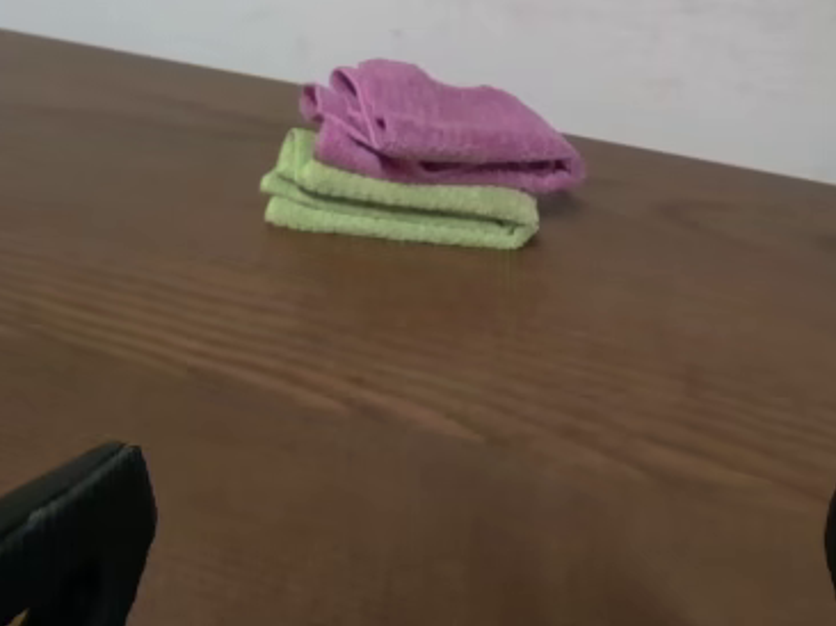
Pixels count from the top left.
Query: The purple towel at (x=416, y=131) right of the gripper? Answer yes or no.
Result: No.
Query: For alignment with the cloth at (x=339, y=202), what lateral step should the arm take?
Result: 8.7 centimetres to the left.
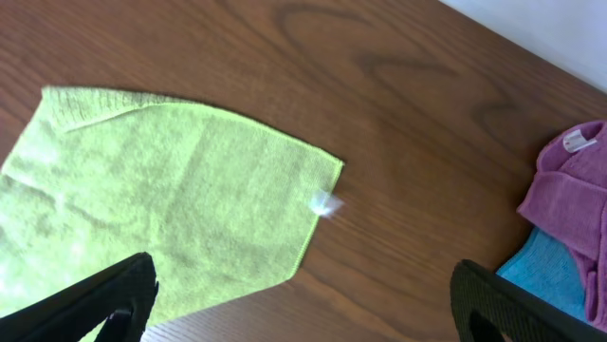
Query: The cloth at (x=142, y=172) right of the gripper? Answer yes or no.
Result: No.
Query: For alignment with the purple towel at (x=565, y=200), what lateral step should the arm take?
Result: 26.8 centimetres to the right.
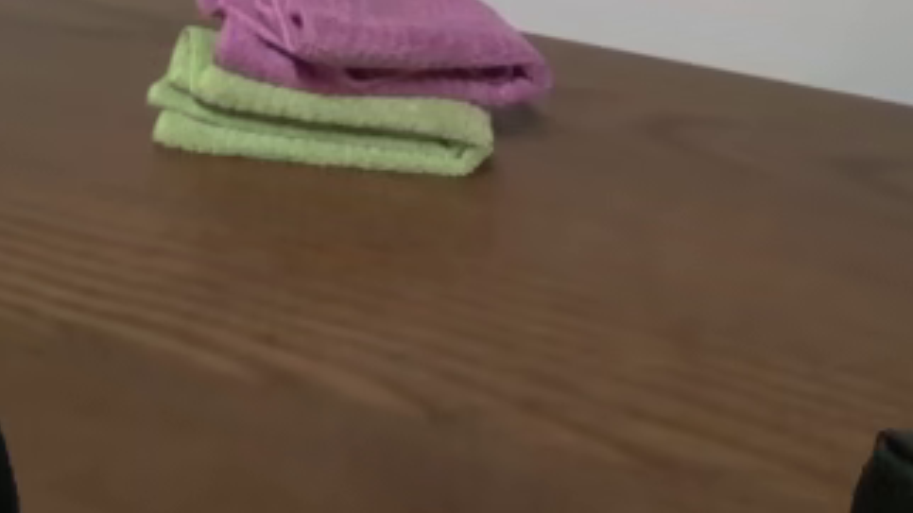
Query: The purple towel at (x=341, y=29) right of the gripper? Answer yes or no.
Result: No.
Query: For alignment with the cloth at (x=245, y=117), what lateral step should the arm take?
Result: 8.7 centimetres to the left.
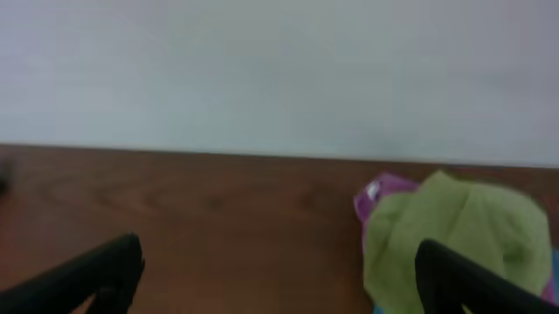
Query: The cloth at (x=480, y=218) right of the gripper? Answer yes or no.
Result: Yes.
